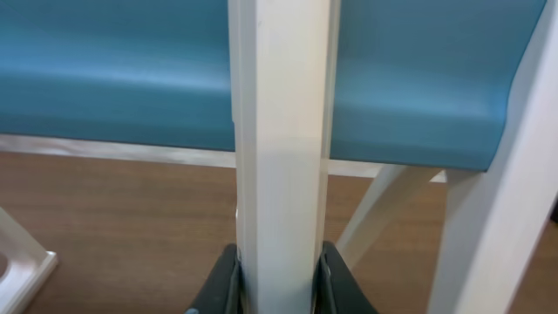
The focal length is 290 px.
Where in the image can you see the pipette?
(279, 157)

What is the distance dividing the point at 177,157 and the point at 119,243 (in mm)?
153

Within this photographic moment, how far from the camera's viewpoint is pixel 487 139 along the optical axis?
7.2 cm

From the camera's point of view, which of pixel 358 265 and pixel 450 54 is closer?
pixel 450 54

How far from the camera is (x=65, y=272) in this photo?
0.891 feet

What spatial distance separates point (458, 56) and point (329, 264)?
0.060 metres

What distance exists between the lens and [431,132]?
7.2cm

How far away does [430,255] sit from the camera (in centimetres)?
34.2

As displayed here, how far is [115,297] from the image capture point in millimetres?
257

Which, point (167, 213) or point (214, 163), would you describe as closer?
point (167, 213)

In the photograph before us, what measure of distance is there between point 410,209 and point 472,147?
0.373m

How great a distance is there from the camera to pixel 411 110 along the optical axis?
71 mm

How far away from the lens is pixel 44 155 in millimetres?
416

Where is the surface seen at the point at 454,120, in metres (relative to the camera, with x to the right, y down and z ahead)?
(0.044, -0.010, 0.071)

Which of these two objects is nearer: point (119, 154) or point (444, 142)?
point (444, 142)

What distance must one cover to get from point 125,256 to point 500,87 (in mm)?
330

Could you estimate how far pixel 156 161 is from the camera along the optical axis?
1.426 feet

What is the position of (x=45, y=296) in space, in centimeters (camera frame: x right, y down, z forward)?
(-20.6, 12.1, 25.2)
